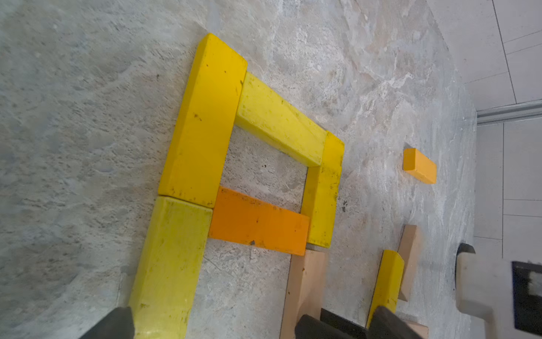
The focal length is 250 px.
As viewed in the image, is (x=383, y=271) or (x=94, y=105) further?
(x=383, y=271)

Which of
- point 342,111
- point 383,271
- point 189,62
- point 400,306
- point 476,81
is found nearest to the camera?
point 189,62

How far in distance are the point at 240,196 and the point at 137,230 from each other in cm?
5.7

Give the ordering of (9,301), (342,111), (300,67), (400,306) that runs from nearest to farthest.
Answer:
(9,301) → (300,67) → (342,111) → (400,306)

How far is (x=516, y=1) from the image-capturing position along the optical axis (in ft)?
1.545

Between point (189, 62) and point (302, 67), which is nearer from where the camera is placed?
point (189, 62)

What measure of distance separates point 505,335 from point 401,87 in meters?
0.291

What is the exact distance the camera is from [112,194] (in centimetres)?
11.1

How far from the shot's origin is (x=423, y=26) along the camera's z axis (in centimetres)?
43.2

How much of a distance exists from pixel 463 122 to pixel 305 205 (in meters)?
0.579

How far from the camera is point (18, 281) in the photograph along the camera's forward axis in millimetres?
87

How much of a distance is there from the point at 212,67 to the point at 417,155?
12.36 inches

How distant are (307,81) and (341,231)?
0.133 meters

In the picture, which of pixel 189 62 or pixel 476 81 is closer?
pixel 189 62

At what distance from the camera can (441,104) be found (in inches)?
19.17

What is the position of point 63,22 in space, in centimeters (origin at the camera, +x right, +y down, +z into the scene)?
(-9.0, -5.9, 10.1)

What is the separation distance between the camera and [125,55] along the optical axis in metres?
0.117

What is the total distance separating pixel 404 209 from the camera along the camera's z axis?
0.349 metres

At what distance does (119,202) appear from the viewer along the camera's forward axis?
0.113m

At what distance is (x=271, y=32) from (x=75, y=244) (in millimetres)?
176

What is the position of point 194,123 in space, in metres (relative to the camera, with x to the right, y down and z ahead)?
(-0.041, -0.022, 0.127)

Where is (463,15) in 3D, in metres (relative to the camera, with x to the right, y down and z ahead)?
(0.355, -0.268, 0.501)

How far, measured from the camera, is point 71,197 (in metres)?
0.100
